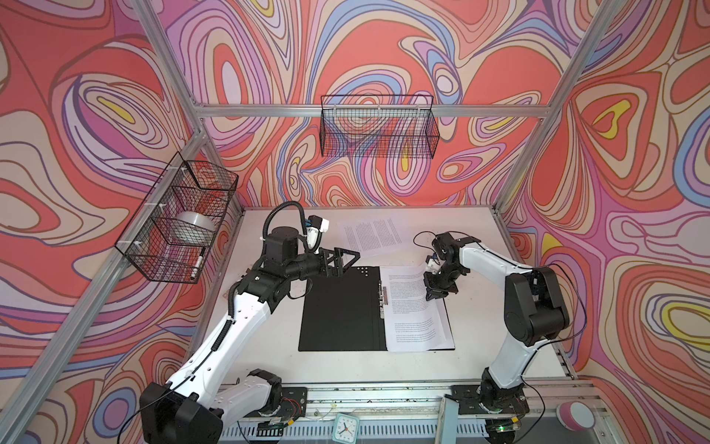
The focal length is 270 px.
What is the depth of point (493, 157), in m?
1.100
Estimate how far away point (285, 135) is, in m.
1.008
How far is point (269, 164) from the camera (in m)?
1.106
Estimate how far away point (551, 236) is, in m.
0.938
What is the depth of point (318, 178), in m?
1.163
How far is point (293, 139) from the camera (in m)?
1.023
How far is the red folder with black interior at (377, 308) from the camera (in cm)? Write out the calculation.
Edge pixels: (377, 266), (377, 351)
True span ≈ 30.2 cm
Apparent span = 351 − 266 = 85 px
Depth = focal length × true span / apparent span = 270 × 30.2 / 85 = 95.9 cm
